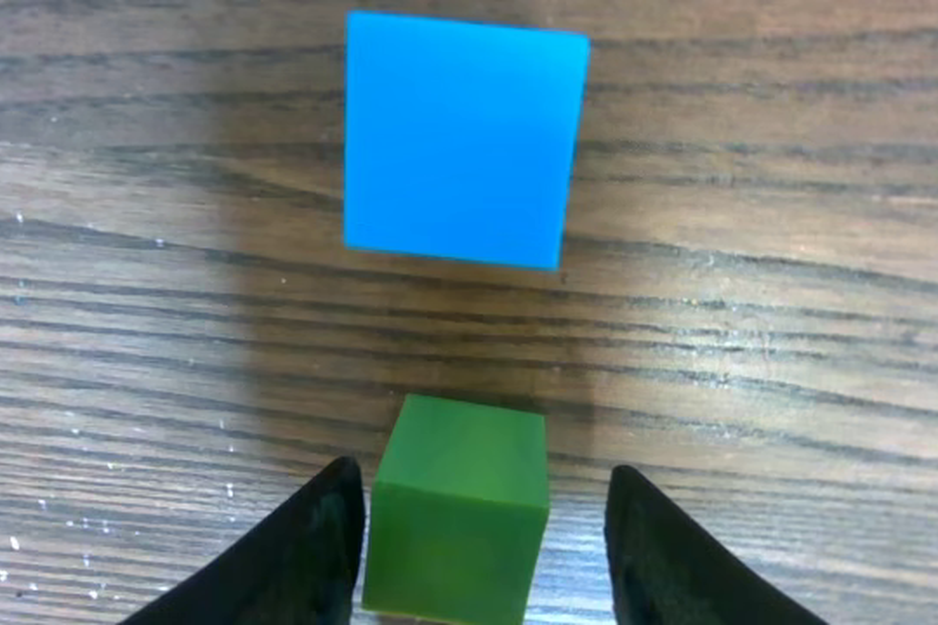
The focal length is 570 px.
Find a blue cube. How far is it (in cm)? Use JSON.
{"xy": [466, 89], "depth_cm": 6.2}
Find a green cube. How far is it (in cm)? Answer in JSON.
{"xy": [461, 480], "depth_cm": 8.3}
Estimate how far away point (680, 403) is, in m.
0.102
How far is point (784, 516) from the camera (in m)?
0.109
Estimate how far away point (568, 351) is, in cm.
10.0
